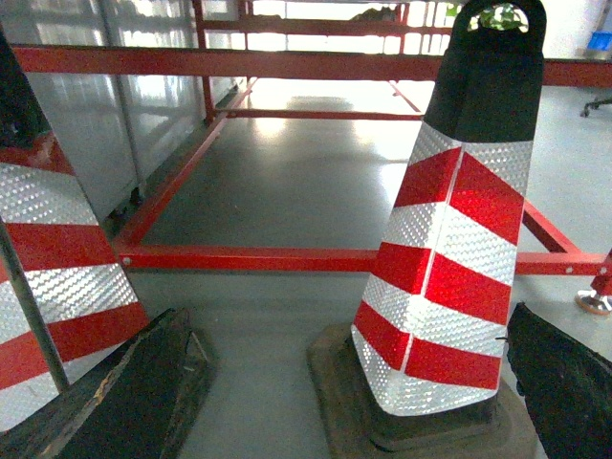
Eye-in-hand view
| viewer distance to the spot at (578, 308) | 94.7 cm |
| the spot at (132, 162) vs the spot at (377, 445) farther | the spot at (132, 162) |
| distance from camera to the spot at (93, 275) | 51.1 cm |
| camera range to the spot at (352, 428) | 63.8 cm |
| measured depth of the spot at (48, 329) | 45.5 cm |
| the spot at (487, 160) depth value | 43.7 cm |
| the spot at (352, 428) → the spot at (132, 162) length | 101.5 cm |
